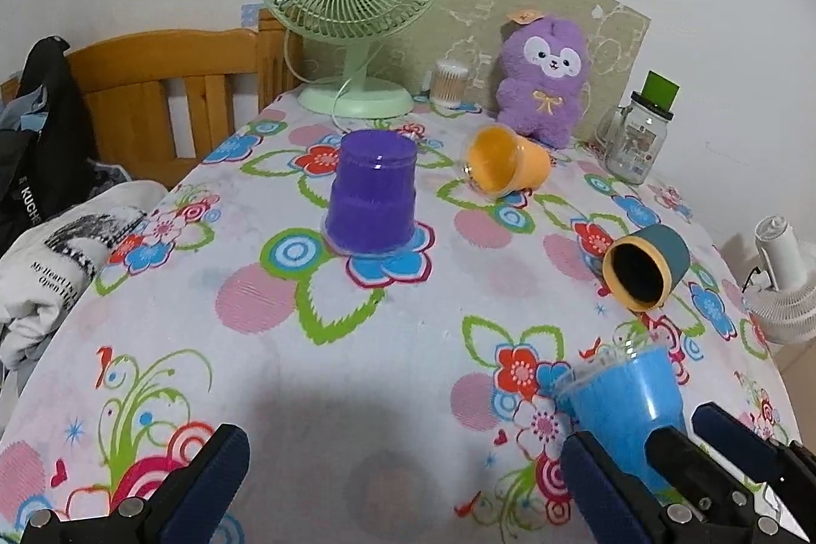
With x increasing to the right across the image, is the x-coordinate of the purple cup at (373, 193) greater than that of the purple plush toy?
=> No.
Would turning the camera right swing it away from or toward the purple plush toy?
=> Toward.
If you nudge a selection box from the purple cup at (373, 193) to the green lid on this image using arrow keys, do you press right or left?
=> Right.
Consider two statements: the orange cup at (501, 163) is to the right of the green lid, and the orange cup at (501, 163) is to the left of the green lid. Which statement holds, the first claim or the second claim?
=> The second claim.
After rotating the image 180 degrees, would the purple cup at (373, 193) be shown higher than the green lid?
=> Yes.
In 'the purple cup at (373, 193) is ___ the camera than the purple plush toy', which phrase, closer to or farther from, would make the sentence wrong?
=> Farther from.
